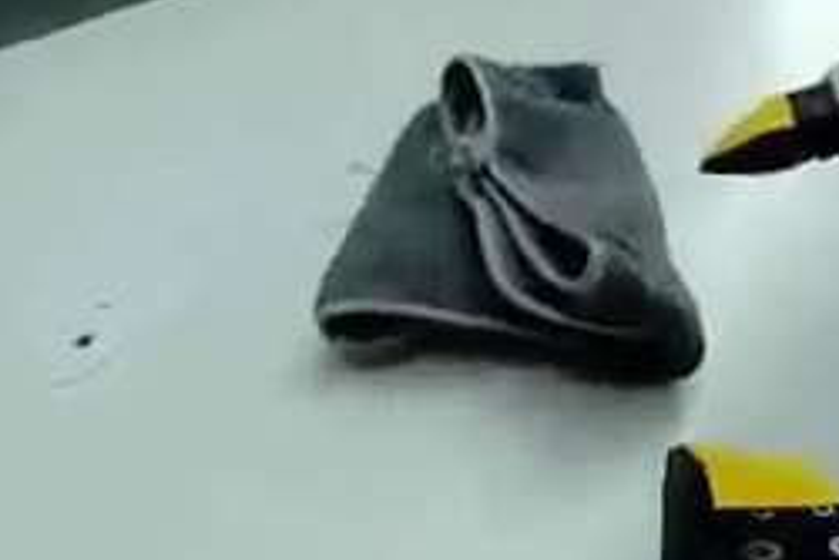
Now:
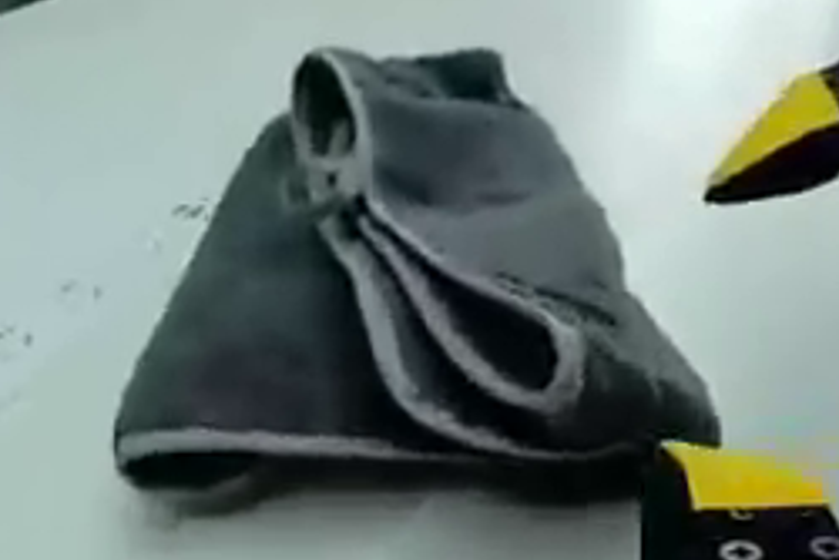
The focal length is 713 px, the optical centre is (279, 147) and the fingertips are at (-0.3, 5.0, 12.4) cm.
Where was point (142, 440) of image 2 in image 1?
[338, 305]
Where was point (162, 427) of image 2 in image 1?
[351, 298]
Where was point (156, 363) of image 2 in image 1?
[344, 261]
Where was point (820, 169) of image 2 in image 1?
[777, 161]
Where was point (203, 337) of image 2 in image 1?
[375, 247]
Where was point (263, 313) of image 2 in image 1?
[415, 236]
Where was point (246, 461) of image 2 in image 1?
[405, 323]
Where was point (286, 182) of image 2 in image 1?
[435, 151]
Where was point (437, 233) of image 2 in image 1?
[536, 194]
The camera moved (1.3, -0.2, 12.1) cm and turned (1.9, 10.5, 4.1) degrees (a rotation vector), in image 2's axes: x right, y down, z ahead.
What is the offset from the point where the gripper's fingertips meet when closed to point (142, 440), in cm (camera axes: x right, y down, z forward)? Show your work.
In image 1: (338, 305)
Lens distortion: too large to triangulate
Depth by eye ≈ 18.4 cm
Right of the camera ≈ -3.8 cm
Down from the camera ≈ 8.2 cm
From the fingertips = (right, down, depth) - fingertips = (-3.8, 8.2, 18.4) - (-0.3, 5.0, 12.4) = (-3.5, 3.2, 6.0) cm
Between the fingers? no
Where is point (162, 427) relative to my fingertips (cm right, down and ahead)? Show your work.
In image 1: (351, 298)
Lens distortion: too large to triangulate
Depth by eye ≈ 18.7 cm
Right of the camera ≈ -3.3 cm
Down from the camera ≈ 7.8 cm
From the fingertips = (right, down, depth) - fingertips = (-3.3, 7.8, 18.7) - (-0.3, 5.0, 12.4) = (-3.0, 2.8, 6.3) cm
Between the fingers? no
